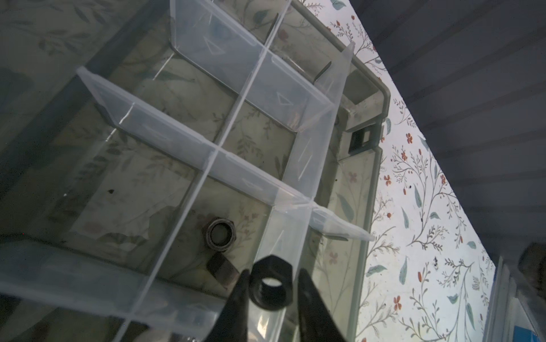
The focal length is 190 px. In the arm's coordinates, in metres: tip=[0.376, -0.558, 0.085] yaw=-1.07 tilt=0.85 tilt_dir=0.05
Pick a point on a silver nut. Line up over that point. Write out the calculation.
Silver nut: at (219, 235)
Going straight down, the gripper lands at: (271, 282)
Gap right in the image ~ -0.014 m
Gap up in the image ~ 0.020 m
Image right, in the arm's axes = (cos(yaw), sin(yaw)) = (cos(-1.07), sin(-1.07)) = (0.480, -0.877)
Image up, in the arm's axes = (-sin(yaw), cos(yaw)) = (0.877, 0.480)
Move = gap right * image right + gap up * image up = -0.014 * (0.480, -0.877) + 0.020 * (0.877, 0.480) = (0.011, 0.022) m
Goal = tip + move = (0.376, -0.558) + (0.011, 0.022) = (0.387, -0.536) m
Length of the move = sqrt(0.011**2 + 0.022**2) = 0.025 m
Lined up before moving (within 0.02 m)? 0.025 >= 0.02, so no
